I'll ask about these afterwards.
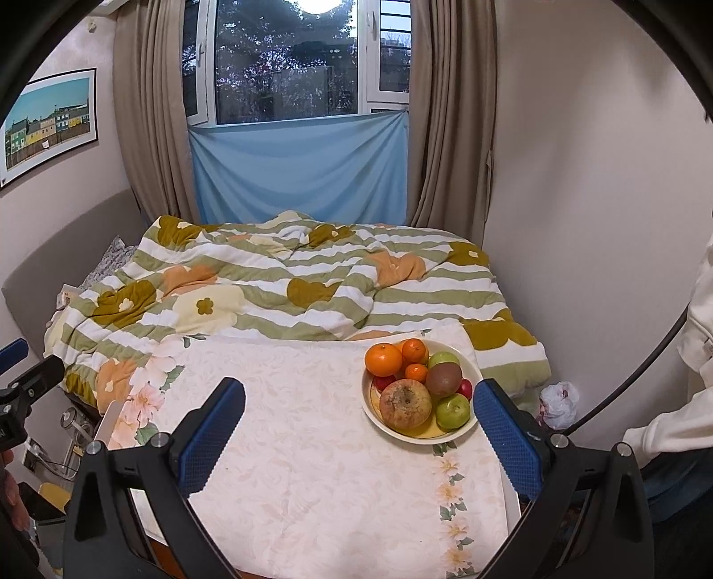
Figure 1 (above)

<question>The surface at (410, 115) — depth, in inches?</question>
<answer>43.6</answer>
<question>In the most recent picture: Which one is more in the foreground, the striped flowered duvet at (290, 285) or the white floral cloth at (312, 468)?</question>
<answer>white floral cloth</answer>
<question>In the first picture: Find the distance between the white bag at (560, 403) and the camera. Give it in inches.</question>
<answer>24.8</answer>
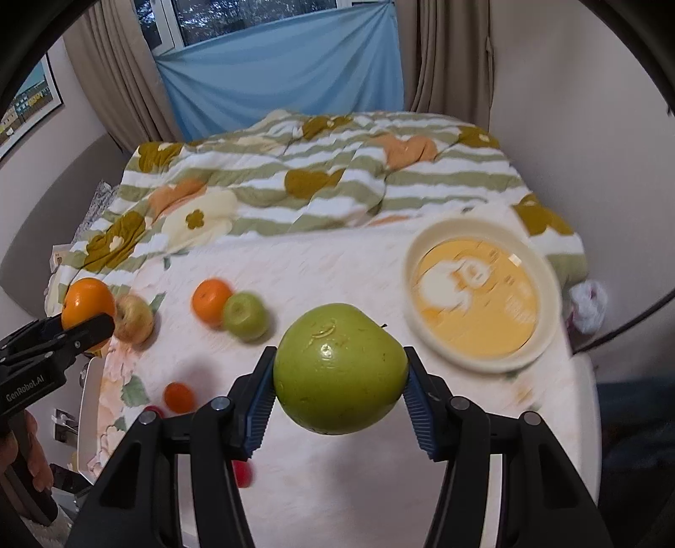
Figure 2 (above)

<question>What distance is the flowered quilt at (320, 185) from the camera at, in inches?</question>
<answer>26.6</answer>
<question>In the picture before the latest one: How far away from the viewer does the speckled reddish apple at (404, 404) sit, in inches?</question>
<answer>13.3</answer>
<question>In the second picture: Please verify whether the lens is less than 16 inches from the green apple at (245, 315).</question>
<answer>Yes.</answer>
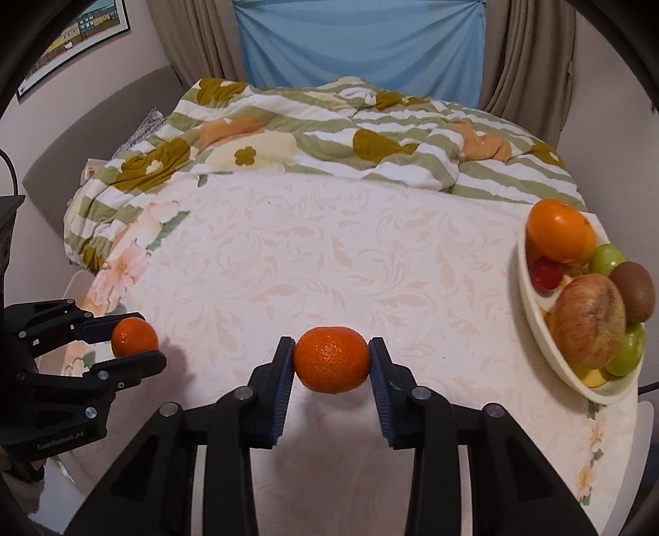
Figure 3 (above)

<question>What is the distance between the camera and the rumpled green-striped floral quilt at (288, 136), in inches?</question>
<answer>24.1</answer>
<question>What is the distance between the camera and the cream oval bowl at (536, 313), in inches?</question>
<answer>5.0</answer>
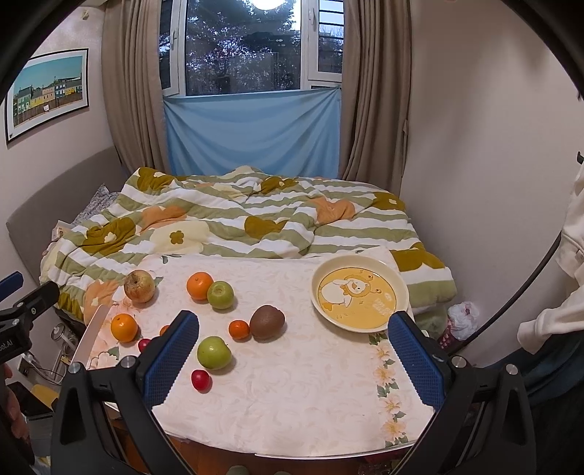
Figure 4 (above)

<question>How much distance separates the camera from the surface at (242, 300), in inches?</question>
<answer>16.8</answer>
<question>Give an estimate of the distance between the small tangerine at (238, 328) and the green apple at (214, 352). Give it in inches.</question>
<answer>2.5</answer>
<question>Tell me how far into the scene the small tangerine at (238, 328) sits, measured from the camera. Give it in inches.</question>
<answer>13.4</answer>
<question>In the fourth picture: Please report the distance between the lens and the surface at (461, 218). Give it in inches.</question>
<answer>30.3</answer>
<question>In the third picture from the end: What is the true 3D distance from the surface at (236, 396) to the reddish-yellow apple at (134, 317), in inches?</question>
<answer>11.7</answer>
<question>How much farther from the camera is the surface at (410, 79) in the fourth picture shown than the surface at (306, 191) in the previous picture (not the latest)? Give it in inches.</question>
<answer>29.8</answer>
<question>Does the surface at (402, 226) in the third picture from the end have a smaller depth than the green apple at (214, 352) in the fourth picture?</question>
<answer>No.</answer>
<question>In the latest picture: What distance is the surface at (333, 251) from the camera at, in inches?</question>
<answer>32.8</answer>
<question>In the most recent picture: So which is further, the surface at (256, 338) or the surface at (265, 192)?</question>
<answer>surface at (265, 192)</answer>
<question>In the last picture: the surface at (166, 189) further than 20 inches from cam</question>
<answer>Yes.</answer>
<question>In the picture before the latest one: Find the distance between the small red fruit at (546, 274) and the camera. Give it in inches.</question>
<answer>6.0</answer>
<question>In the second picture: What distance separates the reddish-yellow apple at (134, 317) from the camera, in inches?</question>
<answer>10.4</answer>
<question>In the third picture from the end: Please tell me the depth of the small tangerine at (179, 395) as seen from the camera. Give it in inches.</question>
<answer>8.8</answer>
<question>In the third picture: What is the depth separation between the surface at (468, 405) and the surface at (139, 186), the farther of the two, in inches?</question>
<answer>20.8</answer>
